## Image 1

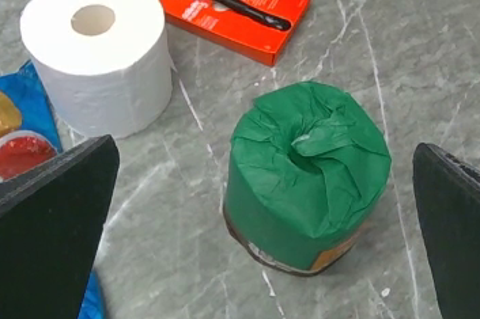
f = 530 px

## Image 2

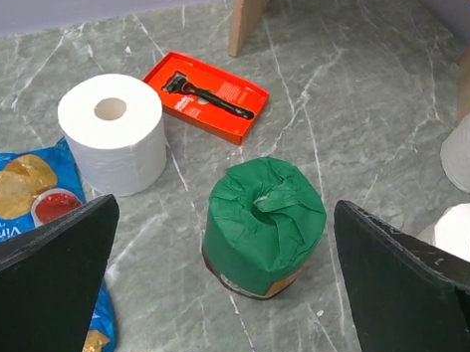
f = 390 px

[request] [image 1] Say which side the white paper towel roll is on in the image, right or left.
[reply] left
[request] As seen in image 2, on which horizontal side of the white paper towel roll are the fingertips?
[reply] right
